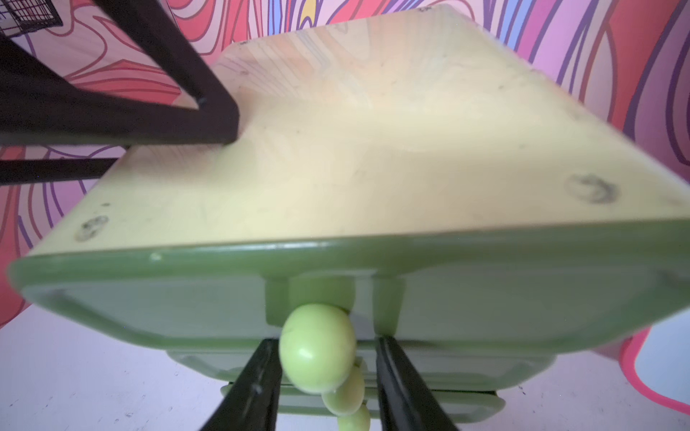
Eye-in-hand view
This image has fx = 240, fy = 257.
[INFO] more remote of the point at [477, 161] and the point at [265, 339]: the point at [265, 339]
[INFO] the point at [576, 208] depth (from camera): 5.4cm
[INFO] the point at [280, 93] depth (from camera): 11.2cm
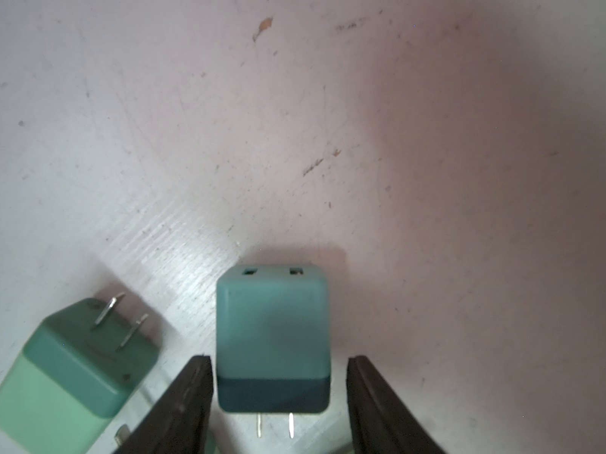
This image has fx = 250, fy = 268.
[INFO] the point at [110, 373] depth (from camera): 8.8cm
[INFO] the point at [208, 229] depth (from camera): 10.7cm
